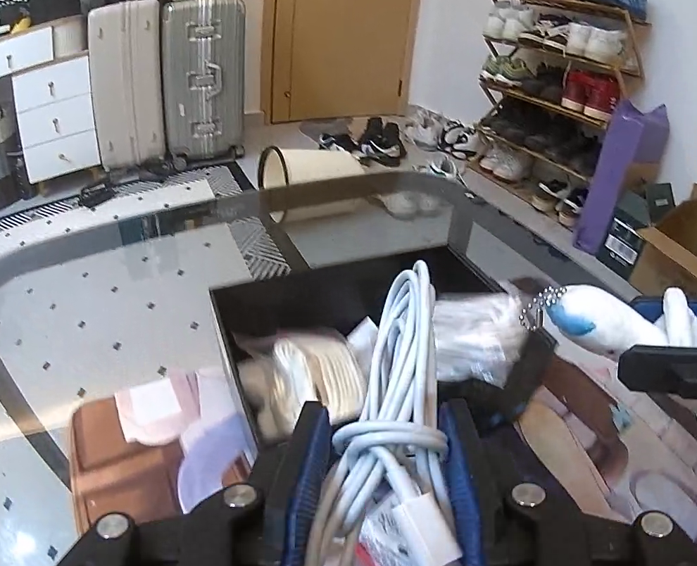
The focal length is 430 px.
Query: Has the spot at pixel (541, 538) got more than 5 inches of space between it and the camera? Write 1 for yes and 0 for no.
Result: 0
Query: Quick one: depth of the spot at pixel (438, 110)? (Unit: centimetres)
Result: 238.9 centimetres
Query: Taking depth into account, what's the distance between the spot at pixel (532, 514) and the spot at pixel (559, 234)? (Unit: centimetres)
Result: 160.8 centimetres
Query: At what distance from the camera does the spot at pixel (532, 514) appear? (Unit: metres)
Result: 0.066 metres
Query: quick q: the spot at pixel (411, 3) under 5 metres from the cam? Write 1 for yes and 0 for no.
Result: 1
